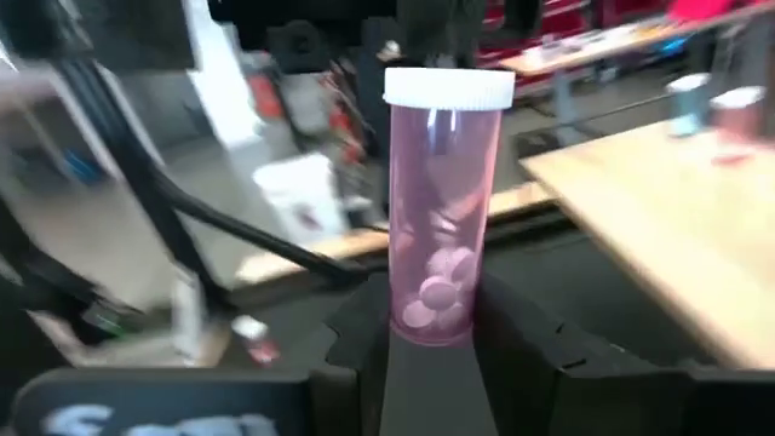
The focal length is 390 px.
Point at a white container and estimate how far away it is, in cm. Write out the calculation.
Position in the image: (294, 181)
Edges: (272, 208), (336, 192)
Size in pixels = √((336 − 272)² + (208 − 192)²) = 66 px
Physical size ≈ 41.1 cm
Depth = focal length × physical size / size in pixels = 390 × 41.1 / 66 = 242.9 cm
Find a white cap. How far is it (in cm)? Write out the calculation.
Position in the image: (424, 89)
Edges: (386, 86), (513, 91)
Size in pixels = √((513 − 386)² + (91 − 86)²) = 127 px
Physical size ≈ 2.5 cm
Depth = focal length × physical size / size in pixels = 390 × 2.5 / 127 = 7.7 cm
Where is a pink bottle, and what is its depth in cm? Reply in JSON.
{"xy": [448, 102], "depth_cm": 7.3}
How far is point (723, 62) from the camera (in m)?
2.916
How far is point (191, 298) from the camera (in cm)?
60.7
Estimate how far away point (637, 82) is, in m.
4.009
